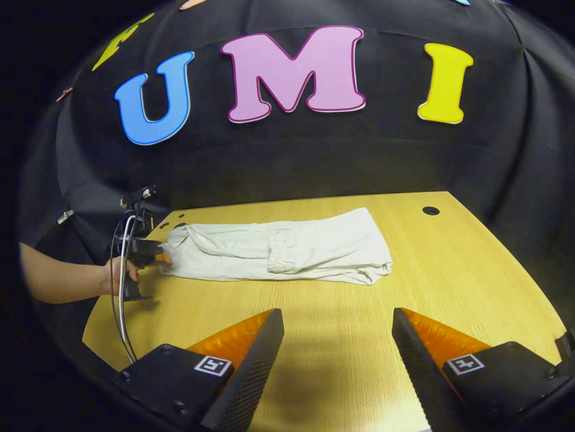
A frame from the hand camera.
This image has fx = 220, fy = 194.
Tell me the distance from the camera to pixel (276, 239). Answer in centimeters.
The z-distance from the camera to pixel (276, 239) is 51.7 cm.

Is it more than 80 cm from the camera to pixel (325, 61)? Write 1 for yes and 0 for no.
0

Quick one: depth of pixel (430, 211)? Answer in centimeters.
As far as I can tell, pixel (430, 211) is 56.0 cm from the camera.

Figure out whether pixel (177, 311) or pixel (432, 148) is nearer the camera.
Out of pixel (432, 148) and pixel (177, 311), closest to the camera is pixel (177, 311).

Along the viewing direction, how far away is pixel (503, 119)? Answer in centimeters.
Pixel (503, 119) appears at a camera distance of 36.1 cm.

Tell me the distance from the viewpoint to pixel (286, 225). Answer in centimeters.
In camera coordinates, pixel (286, 225) has a depth of 60.4 cm.

Determine the distance from pixel (276, 239) to pixel (430, 211). Answer in centimeters.
The straight-line distance between pixel (276, 239) and pixel (430, 211) is 47.6 cm.

